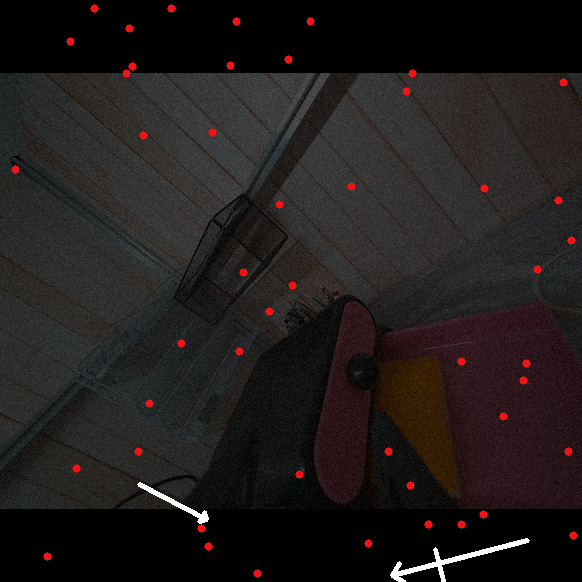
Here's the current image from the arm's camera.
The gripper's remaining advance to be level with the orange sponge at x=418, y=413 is 9.9cm.
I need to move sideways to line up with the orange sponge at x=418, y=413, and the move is 9.5cm right.
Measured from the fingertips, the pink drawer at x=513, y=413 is 21.0cm away.
